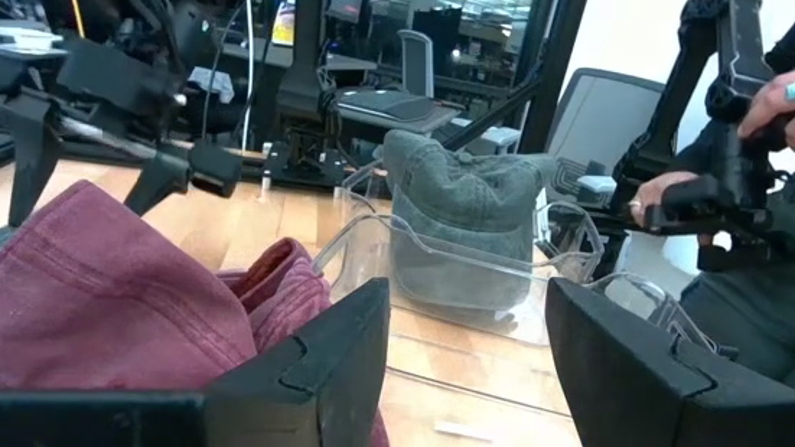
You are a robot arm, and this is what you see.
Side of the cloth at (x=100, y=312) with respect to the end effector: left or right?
left
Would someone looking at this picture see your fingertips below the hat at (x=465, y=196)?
yes
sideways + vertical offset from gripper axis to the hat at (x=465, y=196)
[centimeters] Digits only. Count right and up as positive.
(2.3, -8.2)
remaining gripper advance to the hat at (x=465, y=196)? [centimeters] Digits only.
33.4
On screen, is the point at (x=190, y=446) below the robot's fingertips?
yes
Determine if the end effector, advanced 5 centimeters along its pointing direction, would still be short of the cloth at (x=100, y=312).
yes
